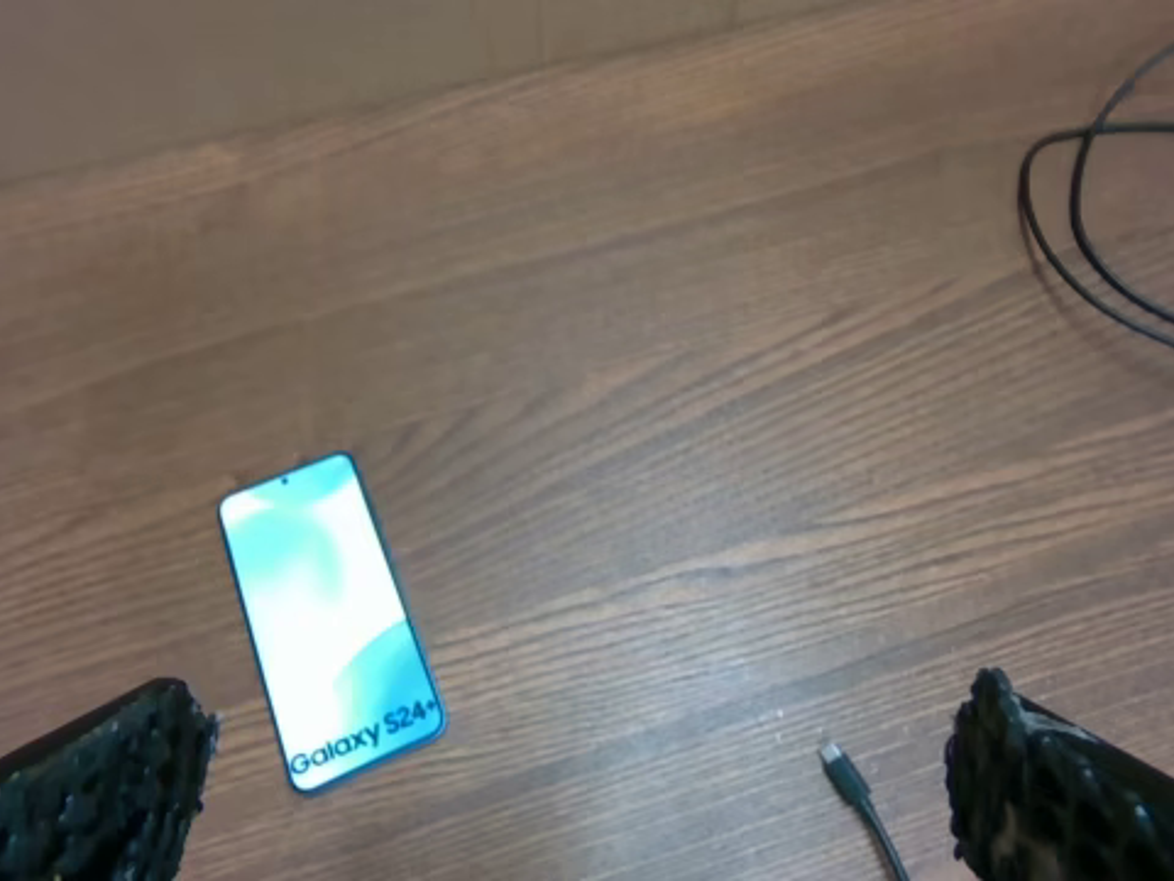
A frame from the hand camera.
### will need to grip the smartphone, how wide is it
Answer in cm.
Width-wise, the smartphone comes in at 7.5 cm.

### Looking at this picture, how long is the smartphone? Answer in cm.
The actual length of the smartphone is close to 15.6 cm.

